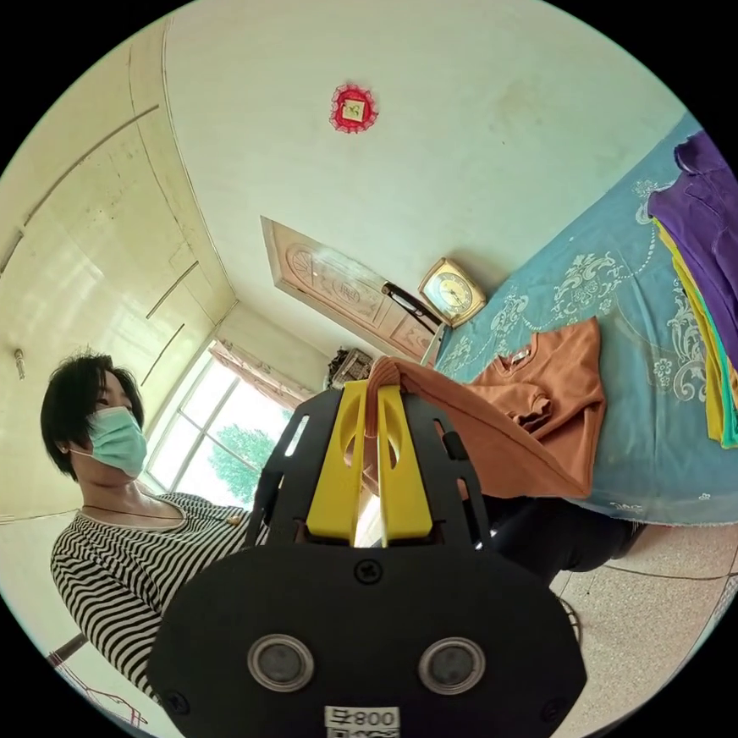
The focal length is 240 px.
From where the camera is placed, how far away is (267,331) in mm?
4029

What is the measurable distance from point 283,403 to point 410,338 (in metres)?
2.32

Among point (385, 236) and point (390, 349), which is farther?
point (390, 349)

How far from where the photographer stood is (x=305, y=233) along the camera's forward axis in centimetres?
193.3

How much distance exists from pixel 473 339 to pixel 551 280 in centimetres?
59.1

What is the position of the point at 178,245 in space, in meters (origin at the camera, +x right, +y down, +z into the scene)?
(-2.370, -1.599, 2.213)

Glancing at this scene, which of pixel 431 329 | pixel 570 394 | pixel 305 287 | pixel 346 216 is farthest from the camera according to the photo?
pixel 305 287

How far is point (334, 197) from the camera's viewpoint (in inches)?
57.60

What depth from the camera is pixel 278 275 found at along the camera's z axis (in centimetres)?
289.5

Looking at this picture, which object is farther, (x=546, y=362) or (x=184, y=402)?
(x=184, y=402)

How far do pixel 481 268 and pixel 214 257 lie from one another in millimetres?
3569

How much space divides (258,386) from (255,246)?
7.272 feet

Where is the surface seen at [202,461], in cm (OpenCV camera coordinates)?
(-302.0, 160.9, 346.5)

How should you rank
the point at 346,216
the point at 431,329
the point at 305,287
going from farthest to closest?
the point at 305,287
the point at 431,329
the point at 346,216

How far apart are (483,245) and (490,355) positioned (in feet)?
2.34

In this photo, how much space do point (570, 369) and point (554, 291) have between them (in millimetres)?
452

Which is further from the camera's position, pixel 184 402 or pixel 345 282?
pixel 184 402

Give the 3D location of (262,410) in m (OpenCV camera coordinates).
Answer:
(-1.854, 0.704, 3.857)

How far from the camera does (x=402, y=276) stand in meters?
1.83

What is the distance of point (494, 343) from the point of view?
1.06m

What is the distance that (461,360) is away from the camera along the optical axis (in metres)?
1.33

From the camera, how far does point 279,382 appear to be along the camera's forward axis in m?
3.80

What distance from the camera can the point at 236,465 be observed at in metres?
3.56
